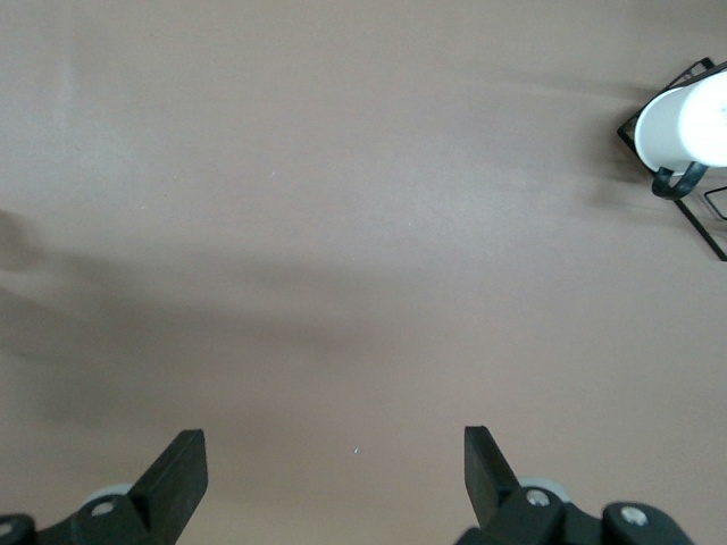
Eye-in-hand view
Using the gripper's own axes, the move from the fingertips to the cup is 31.5 centimeters right, 16.1 centimeters up and 27.2 centimeters forward.
